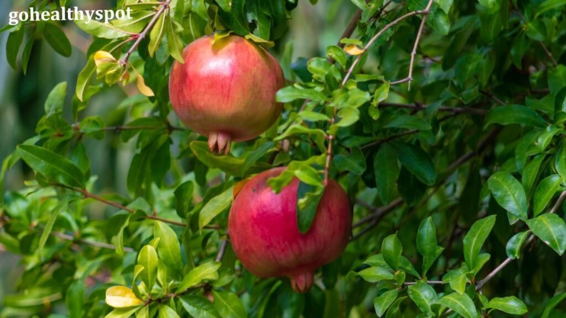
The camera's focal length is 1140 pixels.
> Checking: how far is the narrow glossy leaf @ [51, 165] from my camera right now in mm? Leave out the unit.
908
> Which of these is closer to the viewer: the brown branch @ [447, 170] or the ripe red pomegranate @ [281, 232]?
ripe red pomegranate
> How far is the thin twig @ [439, 109] from where the picture was taken in mm? Leave out the unit.
934
> what is distance between the brown branch @ [447, 170] and the thin twig @ [439, 109]
In mm, please. Leave out the unit.
109
> Please report the distance between the lens and the green leaf @ [224, 160]. In mm, please. Leave out the unit.
828
